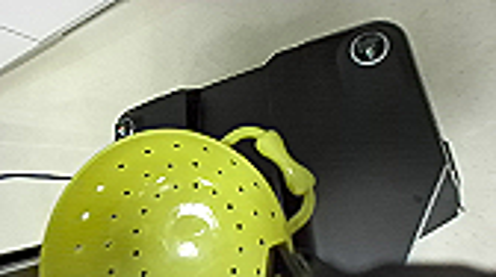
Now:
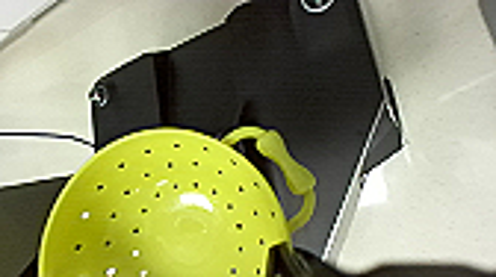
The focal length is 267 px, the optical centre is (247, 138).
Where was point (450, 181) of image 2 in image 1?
out of view
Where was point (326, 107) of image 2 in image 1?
[374, 165]
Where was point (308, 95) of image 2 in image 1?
[354, 150]
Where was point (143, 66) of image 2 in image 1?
[174, 100]
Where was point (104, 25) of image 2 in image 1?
[134, 54]
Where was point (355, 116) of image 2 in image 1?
[409, 178]
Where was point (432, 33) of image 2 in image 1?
[474, 91]
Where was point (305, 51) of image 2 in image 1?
[352, 103]
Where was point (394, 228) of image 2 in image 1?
out of view
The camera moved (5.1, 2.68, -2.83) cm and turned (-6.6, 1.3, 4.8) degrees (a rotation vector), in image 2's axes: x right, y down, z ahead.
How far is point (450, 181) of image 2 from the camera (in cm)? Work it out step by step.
In image 1: out of view, so can't triangulate
Depth ~ 60.2 cm
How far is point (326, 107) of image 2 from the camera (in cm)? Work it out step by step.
In image 1: (374, 165)
Lens distortion: small
Without the rotation = (374, 165) rotated by (6.6, -1.3, -4.8) degrees = (367, 124)
Parallax in x = 367 - 326 = 41 px
Pixels from centre = 367 - 247 = 120 px
Depth = (focal length * move right - pixels from centre * move ahead) / parallax = (267 * 5.1 - 120 * (-2.83)) / 41 = (1361.7 - (-339.6)) / 41 = 1701.3 / 41 = 41.5 cm
